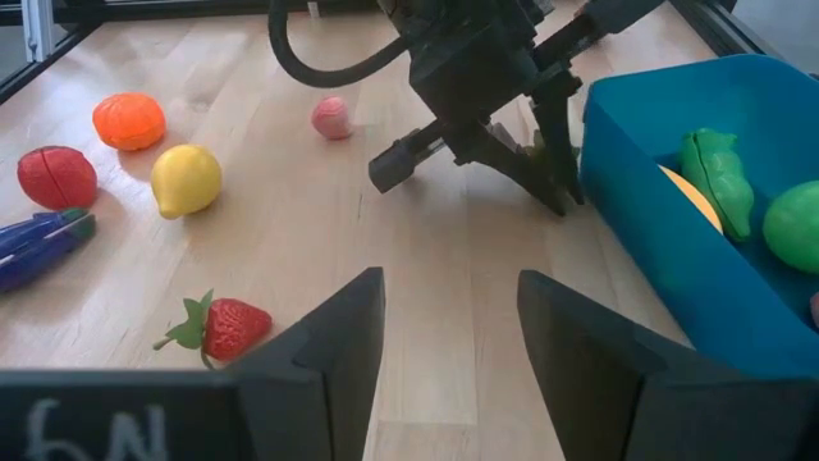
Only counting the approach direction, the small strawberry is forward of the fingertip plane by 8.4 cm.
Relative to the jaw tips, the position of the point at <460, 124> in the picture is higher.
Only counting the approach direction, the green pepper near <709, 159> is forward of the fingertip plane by 15.7 cm.
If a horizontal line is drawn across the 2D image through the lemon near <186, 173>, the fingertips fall below it.
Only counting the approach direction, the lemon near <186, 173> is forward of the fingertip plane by 17.5 cm.
